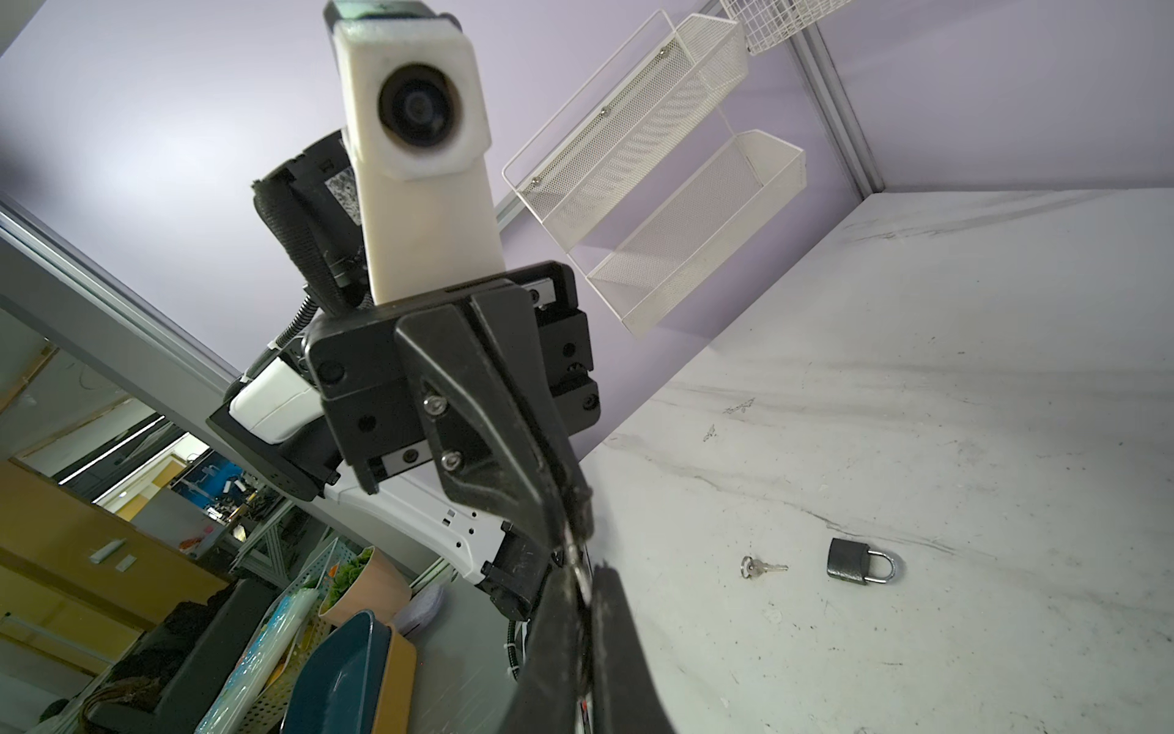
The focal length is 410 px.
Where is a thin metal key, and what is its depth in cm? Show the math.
Position in the image: (752, 567)
Edge pixels: (740, 567), (787, 567)
Span in pixels = 787 − 740 = 47 px
Real span ≈ 4.4 cm
Distance from the camera = focal length × real span / span in pixels = 410 × 4.4 / 47 = 38.4 cm
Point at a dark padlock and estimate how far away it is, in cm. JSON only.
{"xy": [850, 554], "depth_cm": 35.6}
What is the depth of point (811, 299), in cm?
63.2
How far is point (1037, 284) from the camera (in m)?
0.413
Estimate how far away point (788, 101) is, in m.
0.680
